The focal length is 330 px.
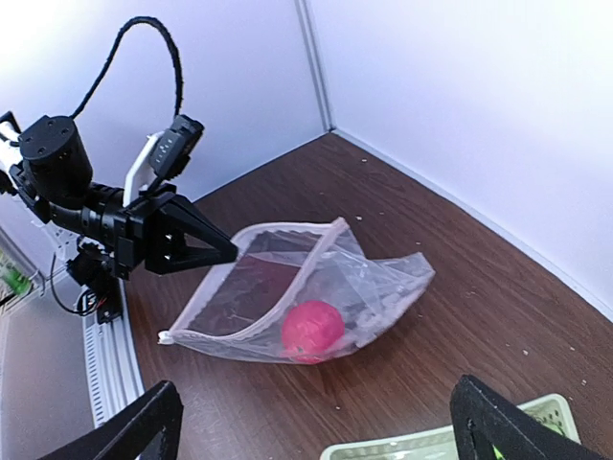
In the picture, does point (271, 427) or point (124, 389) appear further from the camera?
point (124, 389)

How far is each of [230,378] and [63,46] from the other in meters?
0.757

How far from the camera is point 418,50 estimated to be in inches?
21.28

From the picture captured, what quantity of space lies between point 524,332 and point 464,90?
0.420 metres

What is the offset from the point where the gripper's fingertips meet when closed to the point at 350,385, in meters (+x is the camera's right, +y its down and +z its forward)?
(0.054, 0.170, 0.332)

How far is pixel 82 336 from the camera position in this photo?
0.566 metres

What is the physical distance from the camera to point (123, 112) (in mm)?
658

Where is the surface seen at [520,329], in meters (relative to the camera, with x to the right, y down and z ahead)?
(0.325, 0.157, 0.416)

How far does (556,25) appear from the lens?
0.288 metres

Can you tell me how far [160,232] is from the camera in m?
0.262

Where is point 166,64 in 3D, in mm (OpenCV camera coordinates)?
(-346, -390, 656)

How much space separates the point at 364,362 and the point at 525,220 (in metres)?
0.388

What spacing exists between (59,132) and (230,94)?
637 millimetres

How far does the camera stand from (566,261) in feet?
1.494

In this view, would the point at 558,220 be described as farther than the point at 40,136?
Yes

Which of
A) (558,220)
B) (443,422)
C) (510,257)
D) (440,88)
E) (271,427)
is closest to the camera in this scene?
(443,422)

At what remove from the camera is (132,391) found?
46.5 cm

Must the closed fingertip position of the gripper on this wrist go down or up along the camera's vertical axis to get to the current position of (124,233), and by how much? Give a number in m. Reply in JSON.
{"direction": "up", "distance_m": 0.050}

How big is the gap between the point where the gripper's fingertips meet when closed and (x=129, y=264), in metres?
0.220

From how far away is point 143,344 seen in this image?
0.535 m

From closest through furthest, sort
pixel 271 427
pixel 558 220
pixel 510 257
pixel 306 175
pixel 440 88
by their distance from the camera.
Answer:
pixel 271 427 < pixel 558 220 < pixel 510 257 < pixel 440 88 < pixel 306 175

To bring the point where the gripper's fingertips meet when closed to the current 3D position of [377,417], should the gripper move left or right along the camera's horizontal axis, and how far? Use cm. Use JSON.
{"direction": "right", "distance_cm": 8.9}

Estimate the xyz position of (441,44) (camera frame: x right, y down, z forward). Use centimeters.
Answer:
(23.2, -32.8, 48.6)

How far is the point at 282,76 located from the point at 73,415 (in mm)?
958

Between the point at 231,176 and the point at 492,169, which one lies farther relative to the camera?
the point at 231,176

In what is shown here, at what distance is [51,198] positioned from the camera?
8.79 inches

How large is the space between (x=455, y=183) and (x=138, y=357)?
0.726 metres
